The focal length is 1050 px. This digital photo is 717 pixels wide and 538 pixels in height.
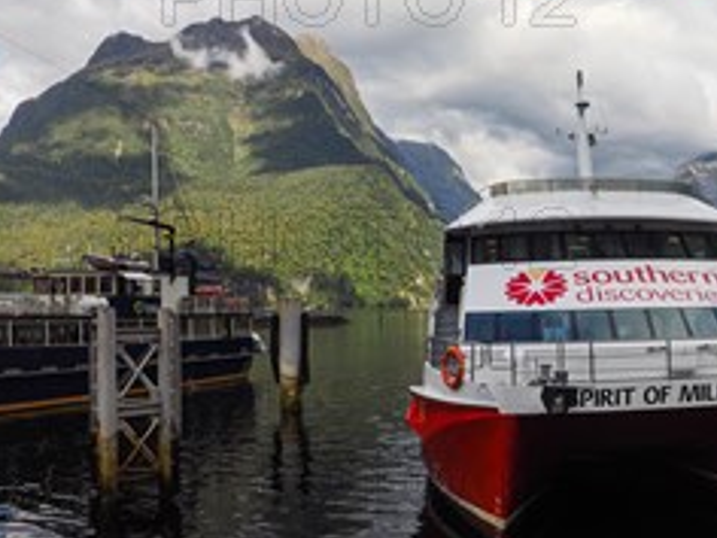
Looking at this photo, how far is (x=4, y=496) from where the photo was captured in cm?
2605

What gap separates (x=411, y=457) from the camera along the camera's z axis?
30177 millimetres

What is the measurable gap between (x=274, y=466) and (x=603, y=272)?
13613 millimetres

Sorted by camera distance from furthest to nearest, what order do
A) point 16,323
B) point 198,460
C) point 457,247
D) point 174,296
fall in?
1. point 174,296
2. point 16,323
3. point 198,460
4. point 457,247

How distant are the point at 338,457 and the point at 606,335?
1414 centimetres

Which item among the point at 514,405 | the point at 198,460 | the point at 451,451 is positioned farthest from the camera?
the point at 198,460

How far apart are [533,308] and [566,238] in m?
2.05

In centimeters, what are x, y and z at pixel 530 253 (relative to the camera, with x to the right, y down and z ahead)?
(340, -30, 2061)

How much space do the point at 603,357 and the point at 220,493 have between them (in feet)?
39.0

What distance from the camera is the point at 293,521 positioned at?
22247 millimetres

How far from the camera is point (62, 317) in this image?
146 ft

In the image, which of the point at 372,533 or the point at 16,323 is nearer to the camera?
the point at 372,533

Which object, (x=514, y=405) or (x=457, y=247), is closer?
(x=514, y=405)

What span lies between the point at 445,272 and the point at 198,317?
31.8 m

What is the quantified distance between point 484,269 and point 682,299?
3907mm

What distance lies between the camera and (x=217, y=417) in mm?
42642

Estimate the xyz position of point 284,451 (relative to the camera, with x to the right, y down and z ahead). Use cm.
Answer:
(-226, 566, 3294)

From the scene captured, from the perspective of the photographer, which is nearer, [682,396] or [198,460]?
[682,396]

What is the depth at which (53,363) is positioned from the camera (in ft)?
142

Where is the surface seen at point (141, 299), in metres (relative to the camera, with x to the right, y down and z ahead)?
(-10.48, 1.50, 52.63)

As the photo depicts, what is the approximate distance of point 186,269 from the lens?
54.3 m

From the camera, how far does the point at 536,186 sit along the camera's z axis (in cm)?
2316

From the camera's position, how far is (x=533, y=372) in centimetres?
1730
